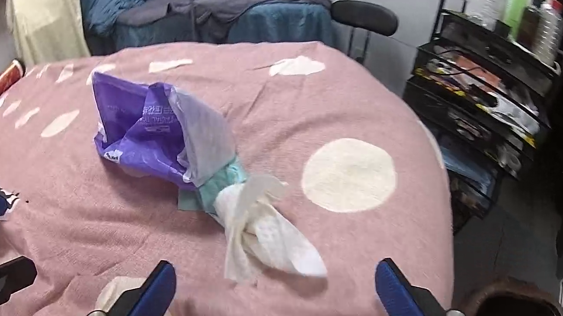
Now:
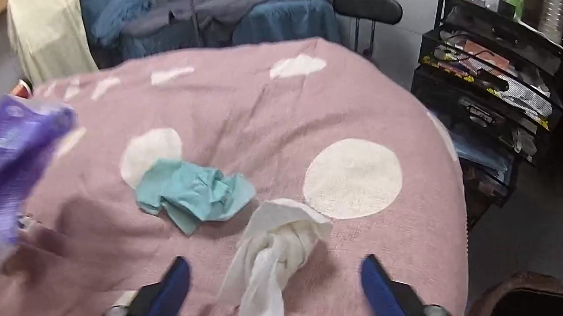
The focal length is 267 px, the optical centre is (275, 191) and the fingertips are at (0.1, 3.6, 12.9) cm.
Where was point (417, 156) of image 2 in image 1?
[410, 160]
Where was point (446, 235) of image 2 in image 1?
[437, 234]
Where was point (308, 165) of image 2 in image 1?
[307, 160]
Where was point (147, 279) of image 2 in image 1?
[136, 266]
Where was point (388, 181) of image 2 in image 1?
[383, 180]
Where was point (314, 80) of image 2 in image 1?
[313, 81]
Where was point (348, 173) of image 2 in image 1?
[345, 170]
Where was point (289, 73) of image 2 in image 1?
[289, 72]
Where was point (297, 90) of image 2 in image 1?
[297, 89]
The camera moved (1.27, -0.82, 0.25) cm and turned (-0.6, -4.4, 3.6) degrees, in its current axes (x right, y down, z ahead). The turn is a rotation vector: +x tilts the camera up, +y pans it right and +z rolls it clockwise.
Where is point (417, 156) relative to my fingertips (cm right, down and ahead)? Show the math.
Match in image 1: (410, 160)
Lens distortion: too large to triangulate
Depth by eye ≈ 18.6 cm
Right of the camera ≈ 11.0 cm
Down from the camera ≈ -2.7 cm
Offset = (right, down, depth) − fingertips = (11.0, -2.7, 18.6) − (0.1, 3.6, 12.9) = (10.9, -6.3, 5.7) cm
Between the fingers? no
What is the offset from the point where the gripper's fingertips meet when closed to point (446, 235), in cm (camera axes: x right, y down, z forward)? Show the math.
Match in image 1: (437, 234)
Lens distortion: too large to triangulate
Depth by eye ≈ 15.1 cm
Right of the camera ≈ 11.5 cm
Down from the camera ≈ 3.0 cm
Offset = (right, down, depth) − fingertips = (11.5, 3.0, 15.1) − (0.1, 3.6, 12.9) = (11.4, -0.6, 2.2) cm
Between the fingers? no
